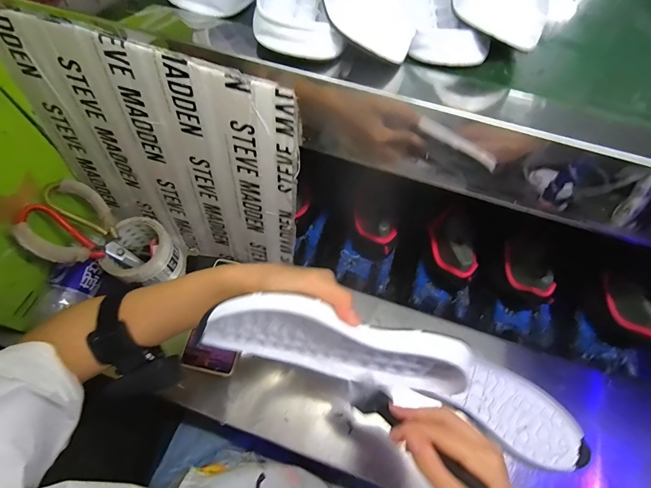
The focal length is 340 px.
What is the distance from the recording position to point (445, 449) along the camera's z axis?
28.7cm

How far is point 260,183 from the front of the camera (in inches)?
15.60

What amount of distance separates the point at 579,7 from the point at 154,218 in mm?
600

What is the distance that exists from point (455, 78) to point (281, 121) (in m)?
0.162

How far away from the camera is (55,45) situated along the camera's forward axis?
337 mm

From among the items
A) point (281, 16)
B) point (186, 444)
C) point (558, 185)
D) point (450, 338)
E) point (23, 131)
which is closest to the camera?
point (281, 16)

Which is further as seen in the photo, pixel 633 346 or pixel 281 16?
pixel 633 346

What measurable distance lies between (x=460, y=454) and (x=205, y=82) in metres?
0.390

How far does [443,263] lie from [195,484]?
43.3cm

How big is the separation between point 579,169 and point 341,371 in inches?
21.23

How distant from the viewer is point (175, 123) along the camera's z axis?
0.365 meters

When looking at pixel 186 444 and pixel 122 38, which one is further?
pixel 186 444

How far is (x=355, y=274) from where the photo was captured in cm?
61.4

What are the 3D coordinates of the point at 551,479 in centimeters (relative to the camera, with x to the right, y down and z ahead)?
(29.5, 30.8, 44.8)

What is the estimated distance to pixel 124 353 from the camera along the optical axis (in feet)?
1.074

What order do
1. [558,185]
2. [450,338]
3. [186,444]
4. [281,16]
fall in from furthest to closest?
[558,185] > [186,444] > [450,338] > [281,16]

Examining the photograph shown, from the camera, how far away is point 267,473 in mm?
398

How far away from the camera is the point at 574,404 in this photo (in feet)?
1.661

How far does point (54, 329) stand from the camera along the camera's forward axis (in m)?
0.317

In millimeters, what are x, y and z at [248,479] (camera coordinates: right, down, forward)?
(-81, 248, 362)

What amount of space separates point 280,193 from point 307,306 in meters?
0.156

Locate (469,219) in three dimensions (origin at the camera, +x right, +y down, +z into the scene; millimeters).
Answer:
(229, -38, 545)

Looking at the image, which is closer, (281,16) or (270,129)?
(281,16)
